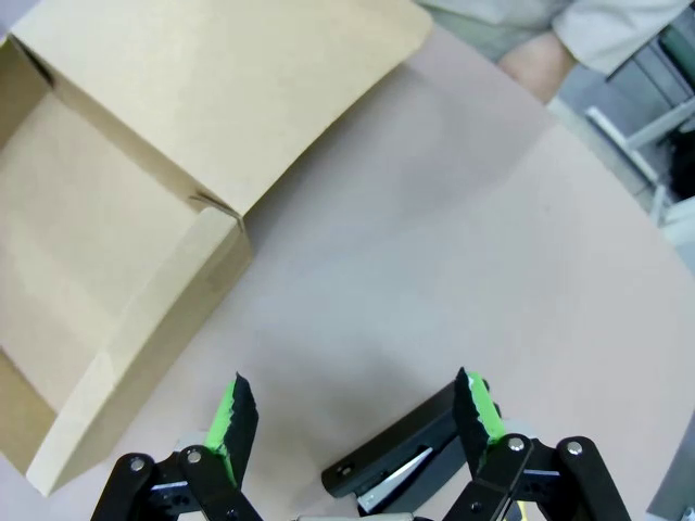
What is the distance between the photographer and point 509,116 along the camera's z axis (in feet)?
1.018

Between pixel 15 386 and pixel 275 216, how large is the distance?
0.227 meters

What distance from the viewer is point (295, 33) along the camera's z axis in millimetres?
213

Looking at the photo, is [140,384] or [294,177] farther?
[294,177]

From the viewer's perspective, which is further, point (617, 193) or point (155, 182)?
point (617, 193)

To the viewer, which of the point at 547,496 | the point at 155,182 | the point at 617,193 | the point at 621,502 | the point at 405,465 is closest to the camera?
the point at 621,502

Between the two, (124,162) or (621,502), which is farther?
(124,162)

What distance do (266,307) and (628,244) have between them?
1.082ft

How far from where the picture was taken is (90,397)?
148 millimetres

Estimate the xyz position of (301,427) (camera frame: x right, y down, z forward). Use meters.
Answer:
(-0.030, 0.103, 0.244)

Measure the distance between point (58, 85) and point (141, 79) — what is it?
0.109m

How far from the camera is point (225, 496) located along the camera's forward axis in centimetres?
8.5

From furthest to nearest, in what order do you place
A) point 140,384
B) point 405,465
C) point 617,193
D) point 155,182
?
point 617,193 → point 155,182 → point 405,465 → point 140,384

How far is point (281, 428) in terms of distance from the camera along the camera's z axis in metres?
0.242

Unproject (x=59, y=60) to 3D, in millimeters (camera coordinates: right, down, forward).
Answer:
(-177, -129, 170)

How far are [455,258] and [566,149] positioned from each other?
0.166 metres

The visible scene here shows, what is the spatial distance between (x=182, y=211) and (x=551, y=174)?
298 millimetres

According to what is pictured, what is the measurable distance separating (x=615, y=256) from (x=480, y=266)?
0.150 meters

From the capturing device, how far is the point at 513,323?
278mm

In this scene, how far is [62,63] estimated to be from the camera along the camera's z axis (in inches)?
6.69

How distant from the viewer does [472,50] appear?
319 mm

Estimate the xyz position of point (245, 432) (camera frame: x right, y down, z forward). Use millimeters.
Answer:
(-37, 59, 131)

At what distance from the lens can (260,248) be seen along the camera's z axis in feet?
0.854
